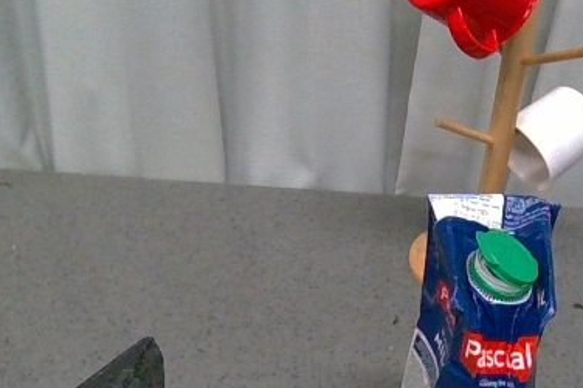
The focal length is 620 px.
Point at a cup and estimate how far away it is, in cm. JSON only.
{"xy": [560, 126], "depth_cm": 51.9}
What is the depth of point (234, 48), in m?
0.649
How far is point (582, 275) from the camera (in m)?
0.609
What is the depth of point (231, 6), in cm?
62.6
